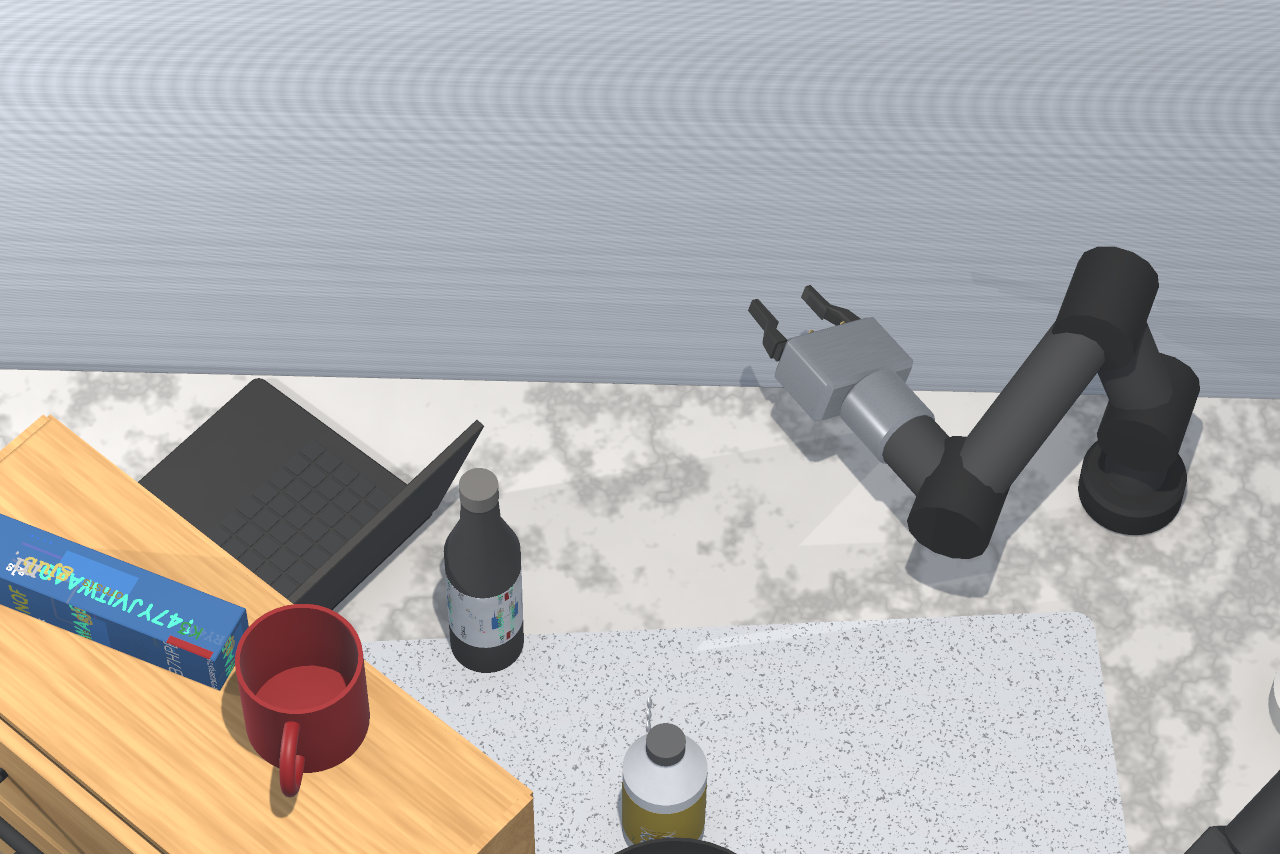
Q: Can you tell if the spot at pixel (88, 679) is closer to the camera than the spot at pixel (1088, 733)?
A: yes
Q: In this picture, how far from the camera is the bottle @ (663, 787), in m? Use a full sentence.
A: The depth of the bottle @ (663, 787) is 2.57 metres.
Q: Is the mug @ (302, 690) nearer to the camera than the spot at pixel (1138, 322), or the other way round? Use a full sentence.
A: When the spot at pixel (1138, 322) and the mug @ (302, 690) are compared by distance to the camera, the closer is the mug @ (302, 690).
